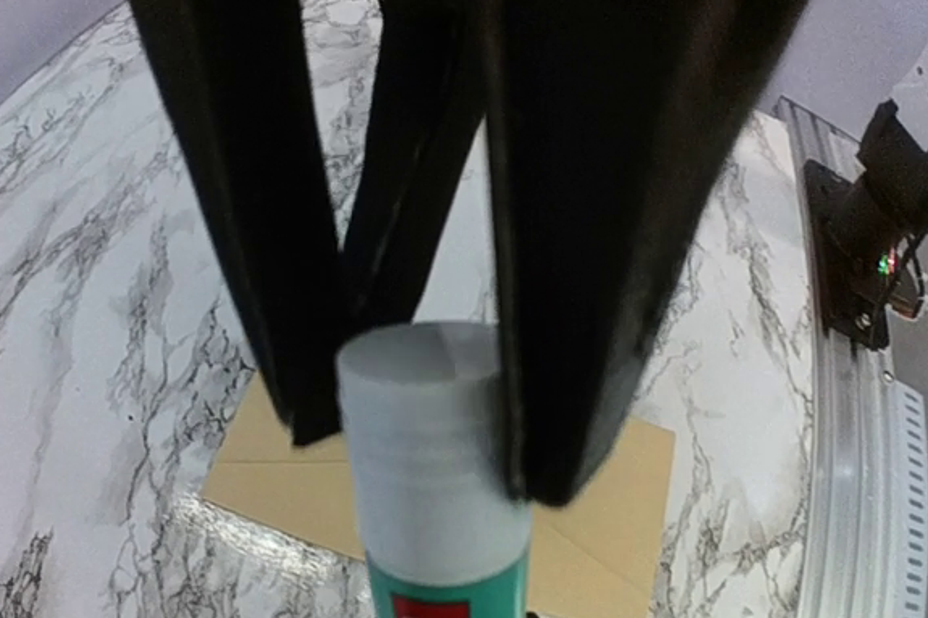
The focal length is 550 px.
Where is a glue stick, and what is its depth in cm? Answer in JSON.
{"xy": [444, 533], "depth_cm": 4.9}
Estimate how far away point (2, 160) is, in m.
0.317
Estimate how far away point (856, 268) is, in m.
0.349
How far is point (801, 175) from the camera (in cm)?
41.4
